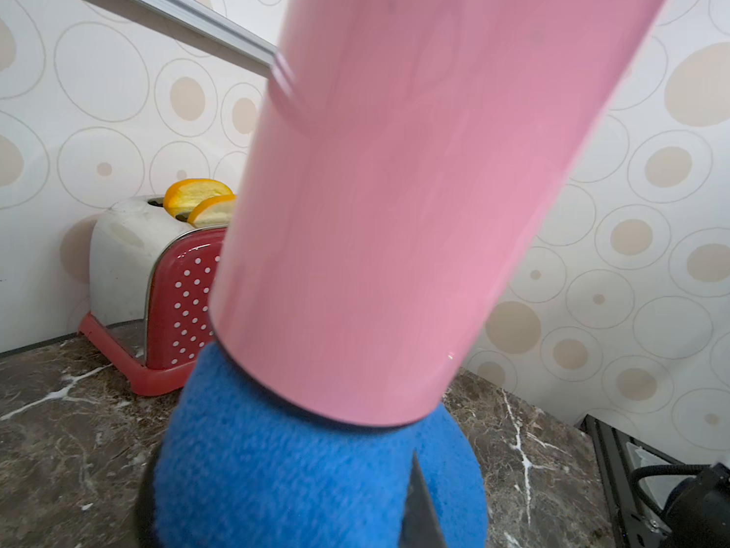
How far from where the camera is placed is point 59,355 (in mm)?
423

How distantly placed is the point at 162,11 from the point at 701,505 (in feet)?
2.549

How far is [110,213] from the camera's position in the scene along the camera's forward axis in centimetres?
41.1

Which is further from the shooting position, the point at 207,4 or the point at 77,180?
the point at 207,4

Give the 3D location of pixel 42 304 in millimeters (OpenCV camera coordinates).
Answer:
(-442, 39, 457)

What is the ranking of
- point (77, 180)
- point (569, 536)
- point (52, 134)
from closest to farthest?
point (569, 536) → point (52, 134) → point (77, 180)

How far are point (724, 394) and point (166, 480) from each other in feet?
2.657

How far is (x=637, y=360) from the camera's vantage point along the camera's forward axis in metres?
0.587

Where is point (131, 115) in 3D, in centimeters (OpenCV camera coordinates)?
(-32.7, -20.8, 46.9)

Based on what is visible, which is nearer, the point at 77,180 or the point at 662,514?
the point at 662,514

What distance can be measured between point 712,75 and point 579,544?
0.700 meters

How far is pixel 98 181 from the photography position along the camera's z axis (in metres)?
0.466

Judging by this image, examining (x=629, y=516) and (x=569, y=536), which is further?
(x=629, y=516)

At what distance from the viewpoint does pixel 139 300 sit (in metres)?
0.375

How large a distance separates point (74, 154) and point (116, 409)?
0.307 metres

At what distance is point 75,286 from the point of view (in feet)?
1.592

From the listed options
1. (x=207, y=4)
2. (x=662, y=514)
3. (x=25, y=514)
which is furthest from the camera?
(x=207, y=4)

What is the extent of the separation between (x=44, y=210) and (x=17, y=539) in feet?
1.139

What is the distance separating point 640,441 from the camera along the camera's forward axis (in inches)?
23.59

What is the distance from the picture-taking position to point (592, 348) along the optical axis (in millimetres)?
618

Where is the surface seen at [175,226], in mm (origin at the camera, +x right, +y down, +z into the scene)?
(-221, -52, 389)

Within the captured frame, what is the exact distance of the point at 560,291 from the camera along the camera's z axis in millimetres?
628

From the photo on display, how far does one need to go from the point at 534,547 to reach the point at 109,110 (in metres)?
0.725
